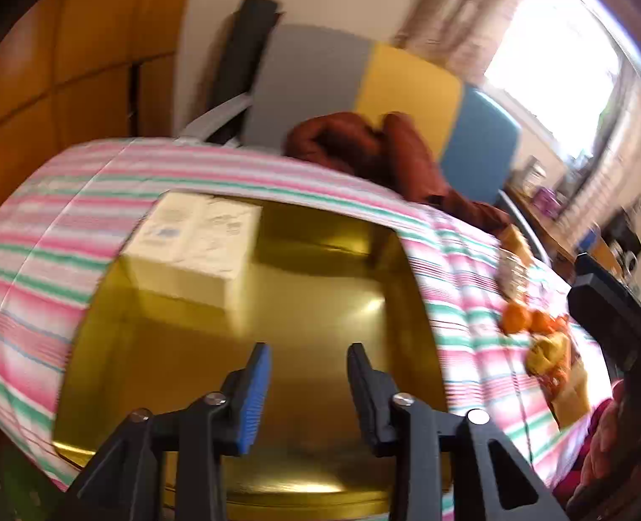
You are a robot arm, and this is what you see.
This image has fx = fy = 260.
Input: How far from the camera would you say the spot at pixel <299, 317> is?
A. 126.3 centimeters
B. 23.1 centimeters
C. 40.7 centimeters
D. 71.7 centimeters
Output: B
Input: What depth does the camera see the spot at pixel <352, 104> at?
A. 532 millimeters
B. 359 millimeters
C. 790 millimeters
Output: C
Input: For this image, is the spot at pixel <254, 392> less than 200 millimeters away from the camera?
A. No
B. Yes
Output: B
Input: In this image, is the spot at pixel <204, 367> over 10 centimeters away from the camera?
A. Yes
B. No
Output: A
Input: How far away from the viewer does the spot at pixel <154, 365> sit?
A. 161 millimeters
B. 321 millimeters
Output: A
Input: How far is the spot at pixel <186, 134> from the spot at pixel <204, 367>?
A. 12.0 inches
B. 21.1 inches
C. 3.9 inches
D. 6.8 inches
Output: B
